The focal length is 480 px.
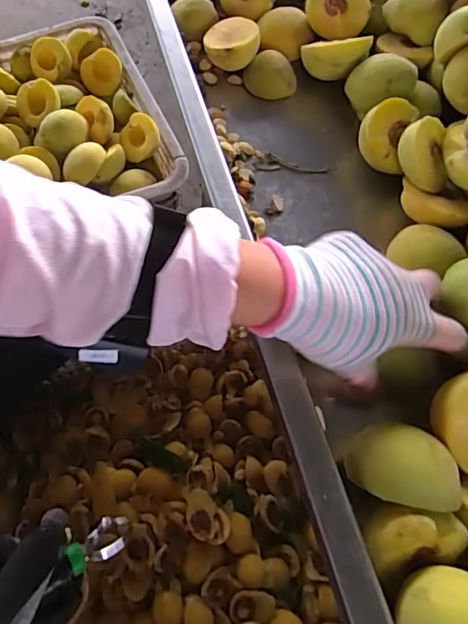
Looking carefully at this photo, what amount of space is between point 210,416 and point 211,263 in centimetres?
37.0

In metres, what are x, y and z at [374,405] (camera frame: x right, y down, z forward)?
(0.099, 0.060, 0.393)

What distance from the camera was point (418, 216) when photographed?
418mm

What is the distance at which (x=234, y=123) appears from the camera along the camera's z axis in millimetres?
453

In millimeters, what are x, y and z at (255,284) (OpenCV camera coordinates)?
(10, -20, 276)

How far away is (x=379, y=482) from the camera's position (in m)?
0.319

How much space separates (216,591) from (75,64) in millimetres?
690

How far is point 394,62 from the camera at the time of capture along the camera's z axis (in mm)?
428

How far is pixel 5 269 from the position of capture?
0.730ft

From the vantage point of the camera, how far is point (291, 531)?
1.881ft

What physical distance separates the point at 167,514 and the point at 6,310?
1.157ft

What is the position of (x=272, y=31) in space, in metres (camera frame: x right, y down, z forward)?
(0.040, -0.307, 0.471)

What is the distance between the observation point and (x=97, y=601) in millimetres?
524

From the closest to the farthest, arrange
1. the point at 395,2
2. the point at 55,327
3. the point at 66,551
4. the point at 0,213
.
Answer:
the point at 0,213 < the point at 55,327 < the point at 66,551 < the point at 395,2

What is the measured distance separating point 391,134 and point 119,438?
430 mm

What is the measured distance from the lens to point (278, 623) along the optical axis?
53.0 cm

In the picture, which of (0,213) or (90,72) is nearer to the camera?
(0,213)

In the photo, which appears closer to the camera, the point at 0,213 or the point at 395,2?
the point at 0,213

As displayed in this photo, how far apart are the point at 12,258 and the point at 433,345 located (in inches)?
10.54

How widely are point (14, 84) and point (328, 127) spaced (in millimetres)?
465

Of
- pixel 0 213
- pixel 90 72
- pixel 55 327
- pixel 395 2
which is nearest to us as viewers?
pixel 0 213

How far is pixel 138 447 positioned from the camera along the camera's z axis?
571 mm
